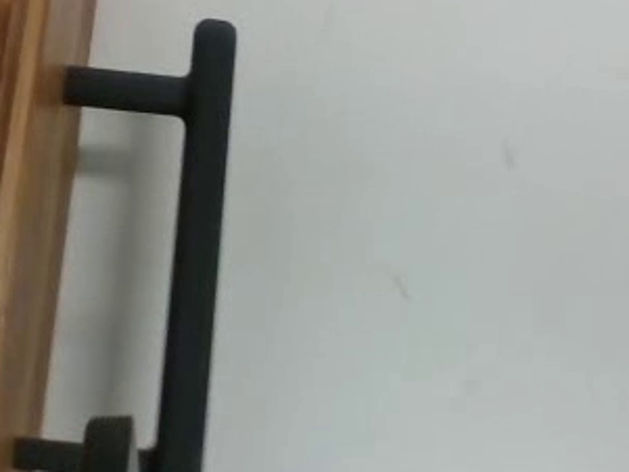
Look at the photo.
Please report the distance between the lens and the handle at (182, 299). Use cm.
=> 37.8
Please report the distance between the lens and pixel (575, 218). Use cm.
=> 47.8
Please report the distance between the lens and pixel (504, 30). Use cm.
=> 51.2
